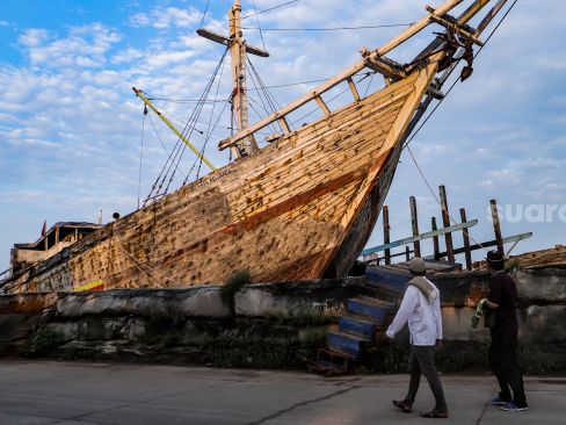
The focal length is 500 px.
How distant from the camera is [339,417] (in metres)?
3.63

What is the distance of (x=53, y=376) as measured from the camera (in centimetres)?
596

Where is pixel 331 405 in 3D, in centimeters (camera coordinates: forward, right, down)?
(403, 39, 157)

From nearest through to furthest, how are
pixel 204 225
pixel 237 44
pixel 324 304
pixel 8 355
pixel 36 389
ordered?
1. pixel 36 389
2. pixel 324 304
3. pixel 8 355
4. pixel 204 225
5. pixel 237 44

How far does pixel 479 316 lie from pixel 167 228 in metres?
8.87

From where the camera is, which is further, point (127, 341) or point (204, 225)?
point (204, 225)

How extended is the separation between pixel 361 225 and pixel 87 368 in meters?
6.26

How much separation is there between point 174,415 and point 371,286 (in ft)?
13.3

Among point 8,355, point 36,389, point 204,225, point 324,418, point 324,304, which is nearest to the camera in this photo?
point 324,418

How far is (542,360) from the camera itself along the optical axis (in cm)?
518

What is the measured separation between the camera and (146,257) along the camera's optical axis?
39.3 ft

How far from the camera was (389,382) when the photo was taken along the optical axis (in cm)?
515

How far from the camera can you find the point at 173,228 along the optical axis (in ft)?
38.4

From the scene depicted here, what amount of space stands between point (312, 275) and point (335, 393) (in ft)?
16.8

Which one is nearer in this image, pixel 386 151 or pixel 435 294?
pixel 435 294

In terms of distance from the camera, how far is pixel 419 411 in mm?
3770

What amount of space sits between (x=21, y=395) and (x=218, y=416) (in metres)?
2.24

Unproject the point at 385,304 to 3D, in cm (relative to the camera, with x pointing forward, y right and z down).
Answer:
(627, 130, 117)

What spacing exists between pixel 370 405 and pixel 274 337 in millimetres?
2690

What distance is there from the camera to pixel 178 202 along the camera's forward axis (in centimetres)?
1172

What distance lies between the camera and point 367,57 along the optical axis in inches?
402

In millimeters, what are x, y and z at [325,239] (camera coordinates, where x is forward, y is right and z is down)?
(9803, 840, 540)

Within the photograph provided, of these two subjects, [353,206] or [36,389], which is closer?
[36,389]
